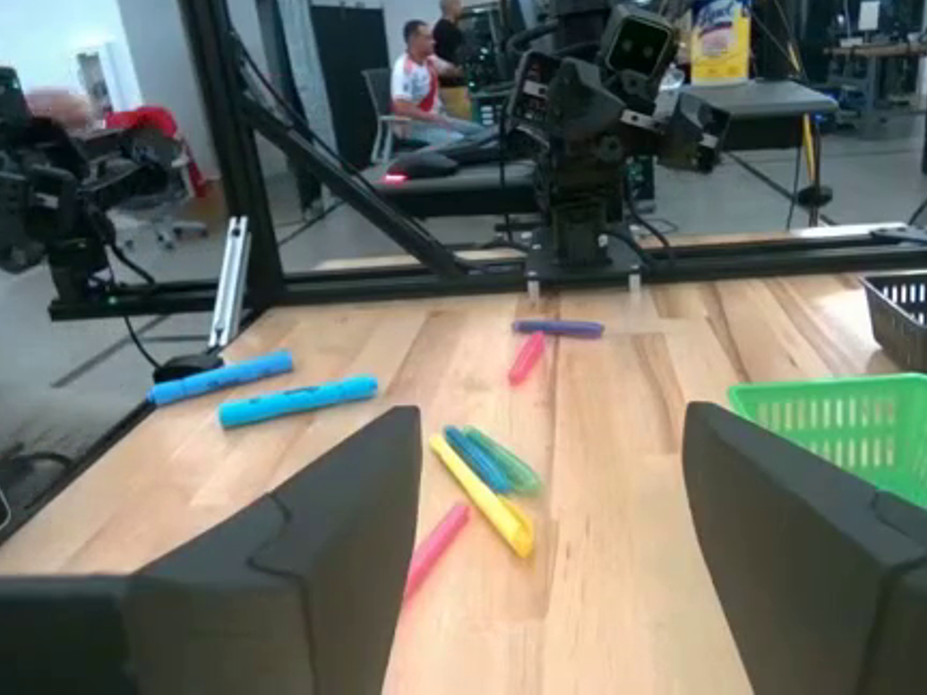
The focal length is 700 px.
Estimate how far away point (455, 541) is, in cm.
38.1
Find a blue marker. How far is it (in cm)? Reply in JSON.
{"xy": [243, 412], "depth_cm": 52.9}
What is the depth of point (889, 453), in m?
0.397
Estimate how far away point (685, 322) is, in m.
0.638
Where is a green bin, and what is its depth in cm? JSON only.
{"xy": [887, 425], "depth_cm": 39.5}
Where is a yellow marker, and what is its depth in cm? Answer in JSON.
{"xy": [501, 511], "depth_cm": 38.7}
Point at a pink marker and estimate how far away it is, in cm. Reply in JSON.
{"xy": [438, 541], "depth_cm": 37.6}
